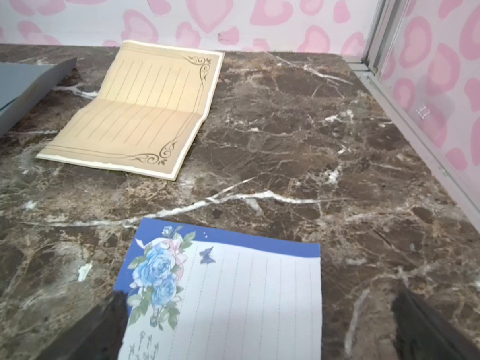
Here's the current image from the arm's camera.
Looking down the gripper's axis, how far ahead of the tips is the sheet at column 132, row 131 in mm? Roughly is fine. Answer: About 188 millimeters
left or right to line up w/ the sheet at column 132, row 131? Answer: Left
